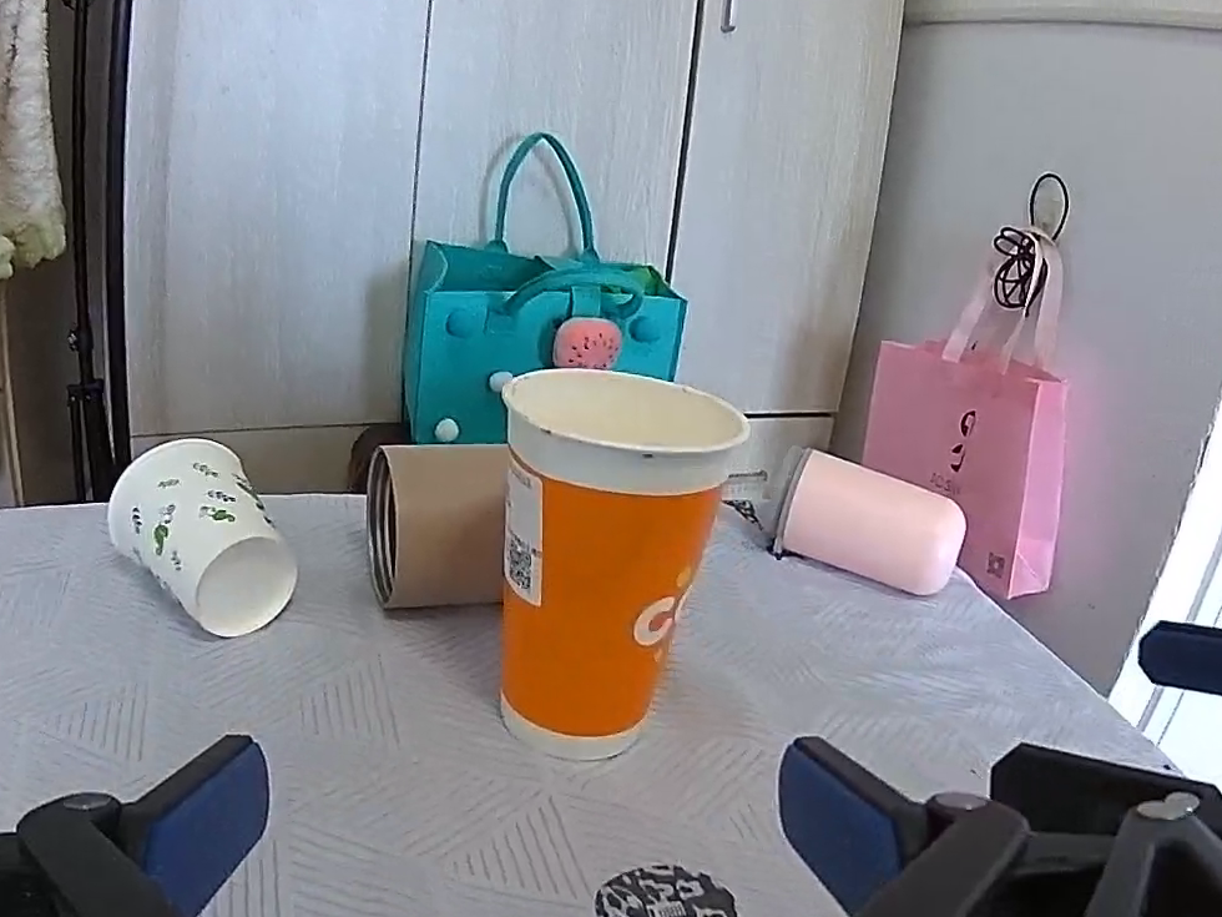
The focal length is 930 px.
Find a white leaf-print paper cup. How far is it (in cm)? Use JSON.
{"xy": [187, 513], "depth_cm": 38.7}
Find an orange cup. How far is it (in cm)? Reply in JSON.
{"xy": [616, 462], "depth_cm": 28.9}
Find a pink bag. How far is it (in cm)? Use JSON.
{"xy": [970, 423], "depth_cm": 103.2}
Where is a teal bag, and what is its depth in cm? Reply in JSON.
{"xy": [485, 316], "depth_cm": 92.7}
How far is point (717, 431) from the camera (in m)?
0.327
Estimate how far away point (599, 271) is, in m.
1.028
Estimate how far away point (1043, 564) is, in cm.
96.7
